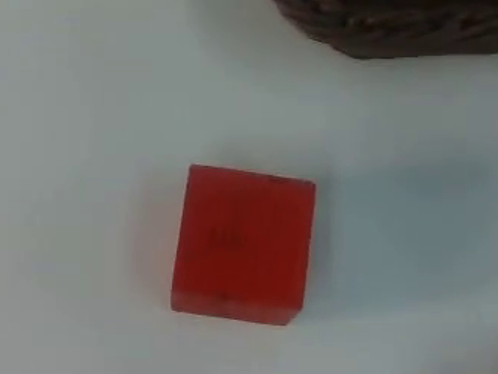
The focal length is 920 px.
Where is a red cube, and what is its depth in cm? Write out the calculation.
Location: (243, 243)
Opposite edges: (234, 318), (254, 171)
Apparent span = sqrt((254 - 234)**2 + (318 - 171)**2) = 148 px
True span ~ 5.8 cm
Distance from the camera = focal length * true span / apparent span = 920 * 5.8 / 148 = 36.1 cm
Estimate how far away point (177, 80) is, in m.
0.41
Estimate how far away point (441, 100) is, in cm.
41.0
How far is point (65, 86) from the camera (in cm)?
40.1
